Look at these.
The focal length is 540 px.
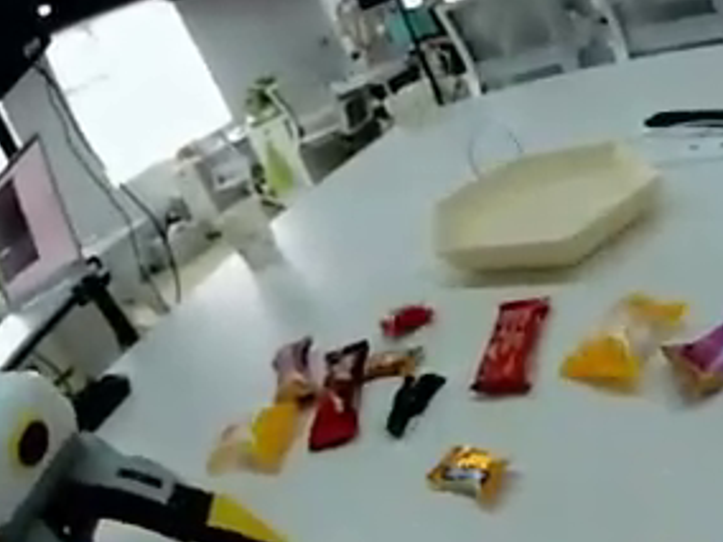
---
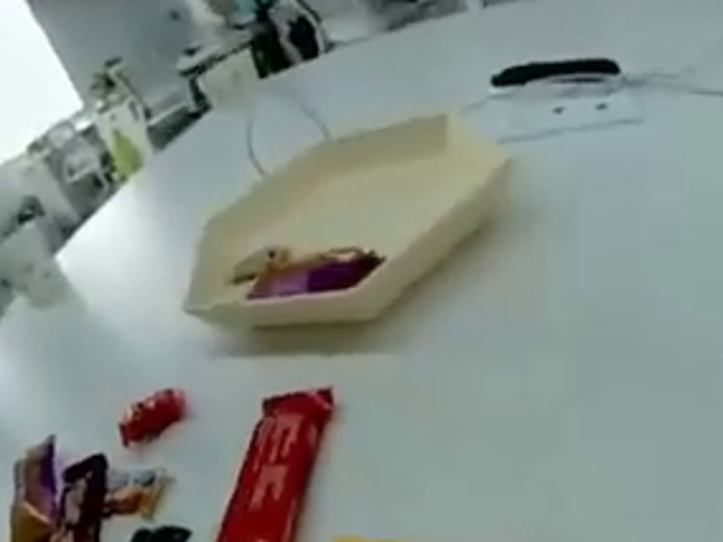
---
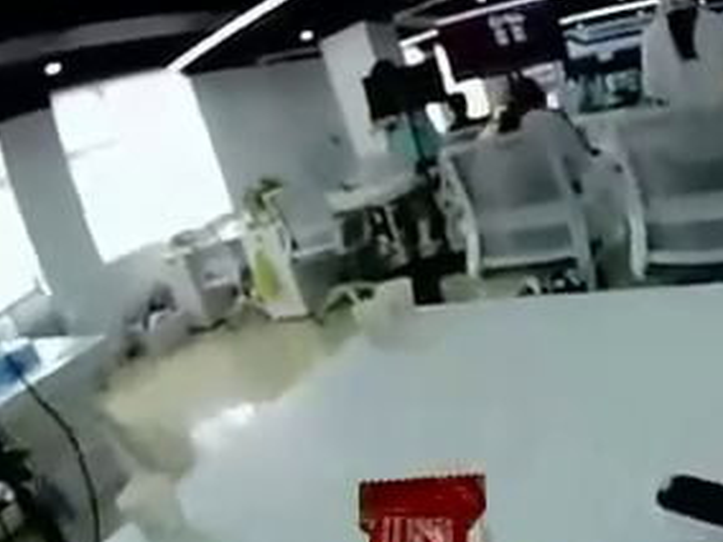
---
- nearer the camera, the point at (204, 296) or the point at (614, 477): the point at (614, 477)
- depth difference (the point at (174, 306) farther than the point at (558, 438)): 4.205m
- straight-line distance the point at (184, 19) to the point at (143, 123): 1.229m
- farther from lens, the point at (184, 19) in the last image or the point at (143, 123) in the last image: the point at (143, 123) in the last image
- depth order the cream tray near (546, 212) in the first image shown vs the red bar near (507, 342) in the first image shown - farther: the cream tray
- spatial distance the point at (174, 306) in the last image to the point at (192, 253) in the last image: 0.593m
